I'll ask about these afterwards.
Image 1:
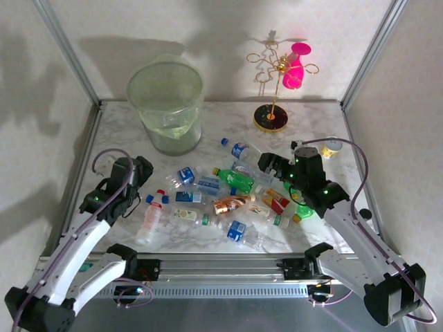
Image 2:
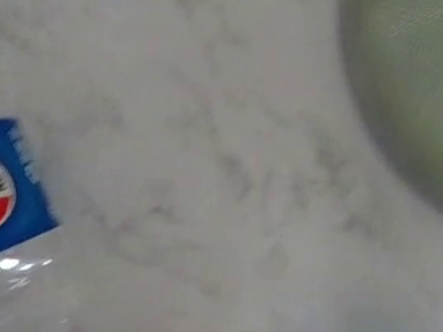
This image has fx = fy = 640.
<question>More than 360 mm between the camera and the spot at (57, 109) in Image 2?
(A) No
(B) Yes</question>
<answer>A</answer>
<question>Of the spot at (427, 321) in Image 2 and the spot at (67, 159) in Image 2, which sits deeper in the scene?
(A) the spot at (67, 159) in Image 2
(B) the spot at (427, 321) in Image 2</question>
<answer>B</answer>
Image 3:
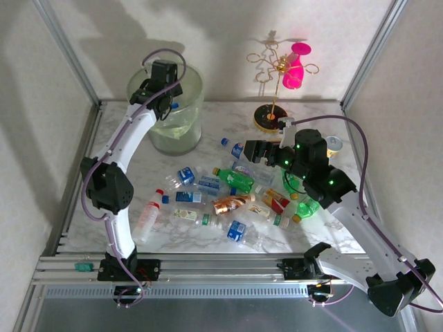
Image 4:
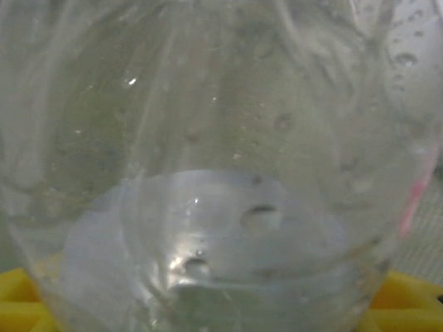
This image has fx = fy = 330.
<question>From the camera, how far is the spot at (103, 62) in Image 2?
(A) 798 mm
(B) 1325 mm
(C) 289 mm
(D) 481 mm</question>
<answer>C</answer>
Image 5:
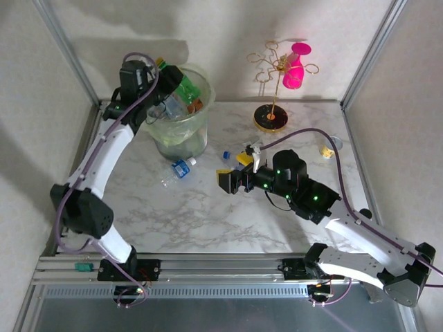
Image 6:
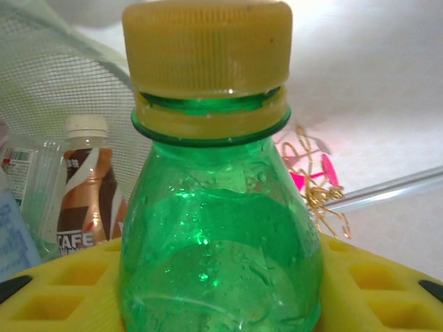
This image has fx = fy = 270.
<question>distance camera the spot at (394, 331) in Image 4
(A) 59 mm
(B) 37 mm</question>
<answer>A</answer>
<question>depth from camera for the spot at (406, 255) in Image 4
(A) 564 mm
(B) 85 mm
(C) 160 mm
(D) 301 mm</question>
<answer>C</answer>
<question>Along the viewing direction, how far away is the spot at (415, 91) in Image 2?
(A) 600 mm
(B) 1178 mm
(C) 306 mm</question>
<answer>C</answer>
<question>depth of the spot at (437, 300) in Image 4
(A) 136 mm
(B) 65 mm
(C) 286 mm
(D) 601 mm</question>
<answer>B</answer>
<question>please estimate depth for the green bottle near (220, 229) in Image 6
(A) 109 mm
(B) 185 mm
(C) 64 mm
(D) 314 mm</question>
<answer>C</answer>
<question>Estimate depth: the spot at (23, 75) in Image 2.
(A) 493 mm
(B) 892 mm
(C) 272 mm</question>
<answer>C</answer>
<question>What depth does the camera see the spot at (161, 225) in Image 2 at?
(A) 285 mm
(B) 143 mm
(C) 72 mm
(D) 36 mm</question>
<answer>A</answer>
